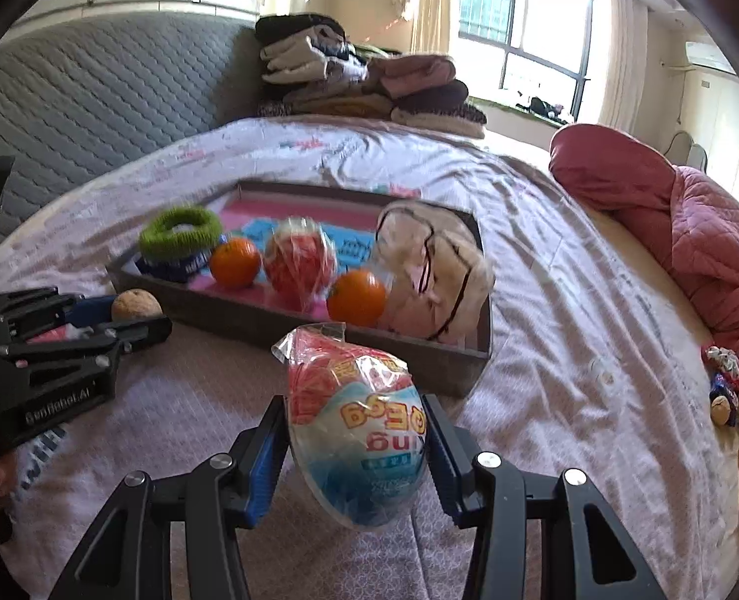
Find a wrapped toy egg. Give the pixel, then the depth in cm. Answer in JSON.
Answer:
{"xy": [357, 438], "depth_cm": 7.7}

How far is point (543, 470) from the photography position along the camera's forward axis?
0.126 metres

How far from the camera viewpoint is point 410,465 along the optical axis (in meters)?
0.079

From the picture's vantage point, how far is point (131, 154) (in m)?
0.605

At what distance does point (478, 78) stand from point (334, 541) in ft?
11.807

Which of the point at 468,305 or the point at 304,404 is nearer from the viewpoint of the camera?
the point at 304,404

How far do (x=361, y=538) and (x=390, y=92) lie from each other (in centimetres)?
126.0

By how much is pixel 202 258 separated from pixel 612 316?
393 mm

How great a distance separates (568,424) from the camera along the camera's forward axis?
0.502ft

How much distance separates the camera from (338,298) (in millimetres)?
180

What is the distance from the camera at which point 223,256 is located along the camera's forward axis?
0.666 ft

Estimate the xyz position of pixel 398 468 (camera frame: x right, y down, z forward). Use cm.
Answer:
(0.9, 4.7, 7.6)

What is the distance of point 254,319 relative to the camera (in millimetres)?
168

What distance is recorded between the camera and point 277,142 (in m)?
0.598

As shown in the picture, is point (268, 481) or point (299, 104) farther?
point (299, 104)

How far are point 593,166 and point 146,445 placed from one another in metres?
0.927

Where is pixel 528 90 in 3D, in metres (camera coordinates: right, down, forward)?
(1.725, -2.286, 2.367)

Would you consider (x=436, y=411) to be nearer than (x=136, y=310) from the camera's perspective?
Yes
